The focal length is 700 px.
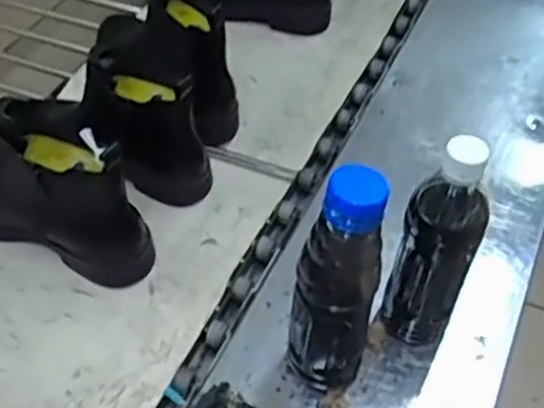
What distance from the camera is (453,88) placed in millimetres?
868

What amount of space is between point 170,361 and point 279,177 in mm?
261

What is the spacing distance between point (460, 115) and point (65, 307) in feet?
1.65

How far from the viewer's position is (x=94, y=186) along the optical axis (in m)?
0.62

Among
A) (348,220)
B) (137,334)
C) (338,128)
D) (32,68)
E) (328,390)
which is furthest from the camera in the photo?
(32,68)

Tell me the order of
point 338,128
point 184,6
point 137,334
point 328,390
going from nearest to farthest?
point 328,390, point 137,334, point 184,6, point 338,128

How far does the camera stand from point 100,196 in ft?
2.06

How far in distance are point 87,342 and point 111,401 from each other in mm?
69

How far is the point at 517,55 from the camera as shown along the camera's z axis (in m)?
0.91

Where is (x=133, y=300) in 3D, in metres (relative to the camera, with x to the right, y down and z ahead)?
(-0.138, 0.096, 0.693)

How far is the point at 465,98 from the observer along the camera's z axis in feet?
2.84

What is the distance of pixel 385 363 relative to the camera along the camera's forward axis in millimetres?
637

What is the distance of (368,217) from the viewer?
454 mm

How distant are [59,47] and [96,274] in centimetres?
43.8

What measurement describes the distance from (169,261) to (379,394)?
0.847ft

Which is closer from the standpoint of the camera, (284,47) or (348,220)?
(348,220)

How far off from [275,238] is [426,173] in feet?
0.62

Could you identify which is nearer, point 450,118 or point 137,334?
point 137,334

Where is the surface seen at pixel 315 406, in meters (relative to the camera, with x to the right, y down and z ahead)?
(0.037, 0.170, 0.588)

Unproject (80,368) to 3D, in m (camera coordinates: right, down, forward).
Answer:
(-0.177, 0.152, 0.639)

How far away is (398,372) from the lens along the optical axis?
0.61m

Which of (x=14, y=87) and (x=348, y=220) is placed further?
(x=14, y=87)

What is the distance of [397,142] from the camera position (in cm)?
82.3
